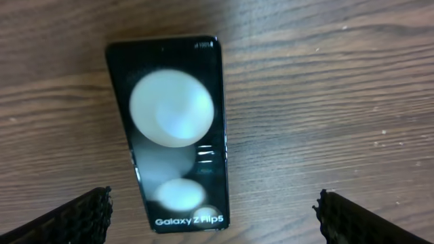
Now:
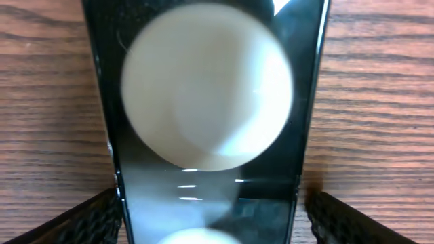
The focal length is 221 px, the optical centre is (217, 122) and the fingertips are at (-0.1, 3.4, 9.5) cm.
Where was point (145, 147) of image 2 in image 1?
[144, 137]
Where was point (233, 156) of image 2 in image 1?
[189, 139]
